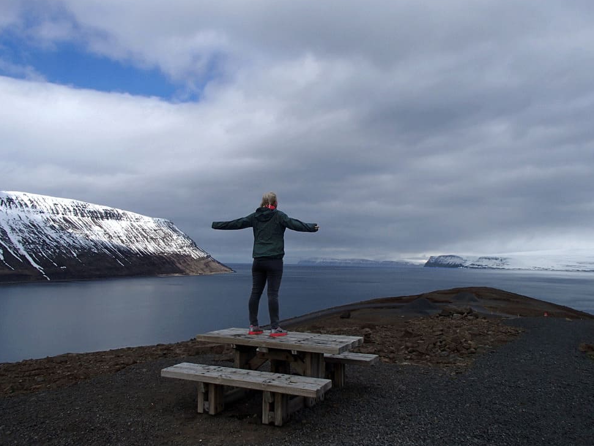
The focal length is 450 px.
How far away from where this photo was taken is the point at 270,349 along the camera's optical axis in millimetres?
7551

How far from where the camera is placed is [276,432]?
5.91m

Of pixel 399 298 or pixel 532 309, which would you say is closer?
pixel 532 309

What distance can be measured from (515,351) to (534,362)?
1268 mm

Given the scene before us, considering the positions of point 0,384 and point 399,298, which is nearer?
point 0,384

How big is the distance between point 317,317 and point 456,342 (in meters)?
20.6

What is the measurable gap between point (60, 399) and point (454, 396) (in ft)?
21.9

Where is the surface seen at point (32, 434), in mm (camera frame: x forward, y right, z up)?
(5979, -3519, -2819)

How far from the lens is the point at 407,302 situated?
35.4 m

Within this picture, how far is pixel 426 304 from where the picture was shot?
28302 millimetres

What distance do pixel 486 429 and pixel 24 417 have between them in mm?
6632

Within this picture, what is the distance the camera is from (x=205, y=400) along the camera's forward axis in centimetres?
677

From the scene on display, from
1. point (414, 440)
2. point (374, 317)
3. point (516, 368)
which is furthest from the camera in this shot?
point (374, 317)

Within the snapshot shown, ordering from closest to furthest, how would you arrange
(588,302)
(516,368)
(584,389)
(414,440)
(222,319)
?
(414,440), (584,389), (516,368), (222,319), (588,302)

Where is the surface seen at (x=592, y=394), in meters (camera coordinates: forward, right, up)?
(7.81, 5.10, -2.97)

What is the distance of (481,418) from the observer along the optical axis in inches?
254

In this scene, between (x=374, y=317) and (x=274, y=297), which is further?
(x=374, y=317)

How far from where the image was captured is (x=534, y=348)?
11988 mm

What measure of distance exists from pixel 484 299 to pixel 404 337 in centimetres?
2201

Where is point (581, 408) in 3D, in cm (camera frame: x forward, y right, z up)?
(704, 442, -290)

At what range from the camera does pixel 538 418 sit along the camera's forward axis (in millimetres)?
6531

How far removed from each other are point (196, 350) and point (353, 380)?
18.4 feet

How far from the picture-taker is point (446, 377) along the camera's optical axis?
8.95 meters
